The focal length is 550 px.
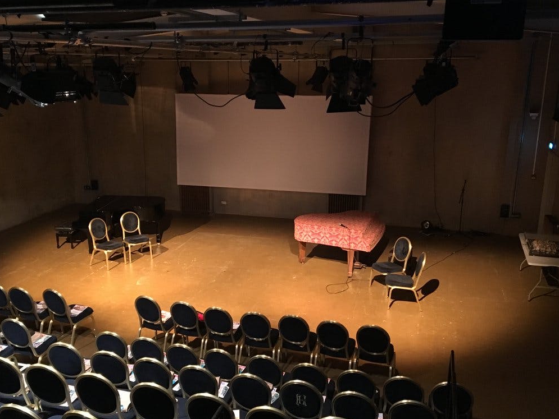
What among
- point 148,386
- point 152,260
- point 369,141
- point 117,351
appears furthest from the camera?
point 369,141

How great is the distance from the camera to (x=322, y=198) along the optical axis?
43.5 feet

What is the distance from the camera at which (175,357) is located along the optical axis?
19.6 feet

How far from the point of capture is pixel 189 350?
19.1 ft

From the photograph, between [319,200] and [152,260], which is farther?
[319,200]

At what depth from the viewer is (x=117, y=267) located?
402 inches

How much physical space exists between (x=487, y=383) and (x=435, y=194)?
21.1ft

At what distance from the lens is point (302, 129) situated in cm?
1266

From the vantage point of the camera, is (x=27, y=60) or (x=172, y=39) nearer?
(x=172, y=39)

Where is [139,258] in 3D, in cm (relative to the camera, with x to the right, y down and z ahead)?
(-274, 97, 1068)

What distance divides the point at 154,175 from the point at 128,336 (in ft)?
23.8

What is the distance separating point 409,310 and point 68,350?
5.10 meters

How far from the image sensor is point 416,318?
8284mm

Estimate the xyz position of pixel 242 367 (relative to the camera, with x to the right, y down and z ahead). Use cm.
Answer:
(-46, 199, 688)

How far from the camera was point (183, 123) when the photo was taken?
13.4 metres

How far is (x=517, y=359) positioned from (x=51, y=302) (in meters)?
6.16

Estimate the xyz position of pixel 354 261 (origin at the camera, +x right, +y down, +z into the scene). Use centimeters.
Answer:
(142, 99, 1044)

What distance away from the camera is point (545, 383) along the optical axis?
6571mm

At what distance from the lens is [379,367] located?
703 cm

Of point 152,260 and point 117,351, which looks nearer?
point 117,351

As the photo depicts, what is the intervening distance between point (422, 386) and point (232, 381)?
8.64 ft

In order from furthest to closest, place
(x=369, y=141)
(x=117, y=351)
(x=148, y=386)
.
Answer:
(x=369, y=141) → (x=117, y=351) → (x=148, y=386)

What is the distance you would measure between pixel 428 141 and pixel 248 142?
408cm
